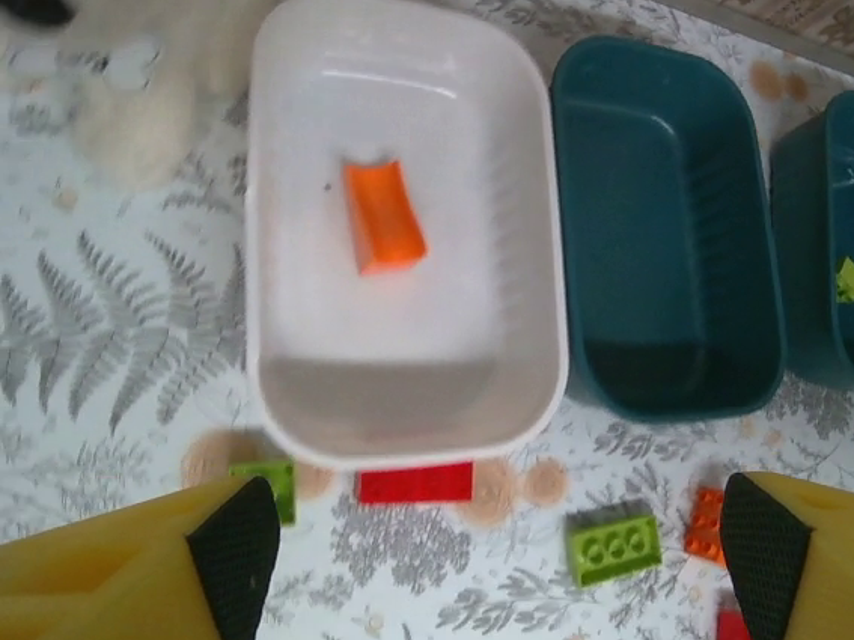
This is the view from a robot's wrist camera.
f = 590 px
**Question:** Toward which side of the frame must the red lego seen at (x=446, y=482) be moved to get to the green stud brick seen at (x=621, y=548)? Say left or right.
**Answer:** right

**Question:** If the gripper travels 50 centimetres the way it's pointing, do its fingertips pass the point level with the green stud brick seen at (x=621, y=548)?
**Answer:** yes

